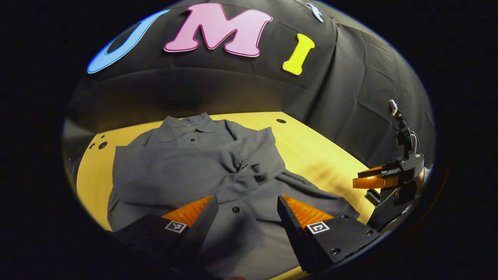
* **estimated depth of the point at [182, 195]:** 179 mm.
* **estimated depth of the wooden table @ [322, 155]:** 393 mm.
* **estimated depth of the point at [304, 230]:** 62 mm.
* **estimated depth of the point at [326, 206]:** 195 mm.
* **estimated depth of the point at [234, 84]:** 464 mm.
* **estimated depth of the point at [268, 52]:** 382 mm.
* **the point at [304, 230] to the point at [326, 206] straight line:** 201 mm.
* **additional distance the point at [329, 126] beyond the point at [213, 87]:** 256 mm.
